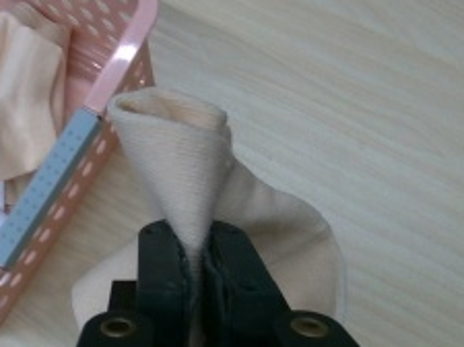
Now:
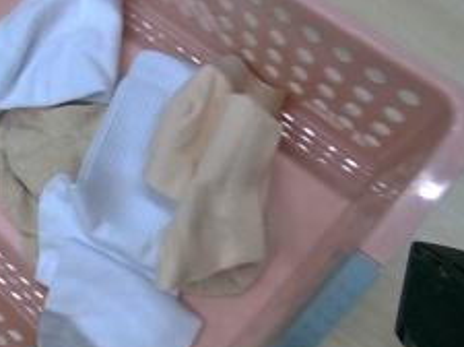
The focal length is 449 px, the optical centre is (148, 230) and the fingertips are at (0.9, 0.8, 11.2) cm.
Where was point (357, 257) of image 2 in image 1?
[80, 110]
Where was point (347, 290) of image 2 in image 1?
[75, 134]
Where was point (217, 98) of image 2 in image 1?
[9, 34]
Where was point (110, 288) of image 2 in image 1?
out of view
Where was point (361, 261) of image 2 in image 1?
[83, 112]
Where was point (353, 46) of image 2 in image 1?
out of view
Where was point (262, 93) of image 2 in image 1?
[49, 29]
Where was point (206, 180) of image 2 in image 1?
[0, 97]
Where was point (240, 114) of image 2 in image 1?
[21, 40]
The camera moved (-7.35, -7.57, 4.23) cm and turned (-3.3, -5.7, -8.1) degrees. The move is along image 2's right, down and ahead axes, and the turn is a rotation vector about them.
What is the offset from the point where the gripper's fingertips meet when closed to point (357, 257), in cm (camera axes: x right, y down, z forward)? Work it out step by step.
Match in image 1: (80, 110)
Lens distortion: small
With the camera's turn undone = (80, 110) rotated by (3.3, 5.7, 8.1) degrees = (144, 78)
Shift in x = 144 − 357 = -213 px
Pixels from centre = 144 − 148 = -4 px
Depth = (focal length × move right − pixels from centre × move ahead) ÷ shift = (449 × (-7.35) − (-4) × 4.23) ÷ (-213) = (-3300.15 − (-16.92)) ÷ (-213) = -3283.23 ÷ (-213) = 15.4 cm
Right of the camera = (x − centre x) × depth ÷ focal length = (357 − 148) × 15.4 ÷ 449 = 7.2 cm
Down from the camera = (y − centre y) × depth ÷ focal length = (257 − 230) × 15.4 ÷ 449 = 0.9 cm
Offset = (right, down, depth) − fingertips = (7.2, 0.9, 15.4) − (0.9, 0.8, 11.2) = (6.3, 0.1, 4.2) cm
Would closing now pinch that exact spot? no
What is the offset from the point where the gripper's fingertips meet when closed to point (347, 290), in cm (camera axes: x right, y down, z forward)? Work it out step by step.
Match in image 1: (75, 134)
Lens distortion: small
With the camera's turn undone = (75, 134) rotated by (3.3, 5.7, 8.1) degrees = (135, 101)
Shift in x = 135 − 347 = -212 px
Pixels from centre = 135 − 148 = -13 px
Depth = (focal length × move right − pixels from centre × move ahead) ÷ shift = (449 × (-7.35) − (-13) × 4.23) ÷ (-212) = (-3300.15 − (-54.99)) ÷ (-212) = -3245.16 ÷ (-212) = 15.3 cm
Right of the camera = (x − centre x) × depth ÷ focal length = (347 − 148) × 15.3 ÷ 449 = 6.8 cm
Down from the camera = (y − centre y) × depth ÷ focal length = (290 − 230) × 15.3 ÷ 449 = 2.0 cm
Offset = (right, down, depth) − fingertips = (6.8, 2.0, 15.3) − (0.9, 0.8, 11.2) = (5.9, 1.2, 4.1) cm
Would closing now pinch that exact spot? no
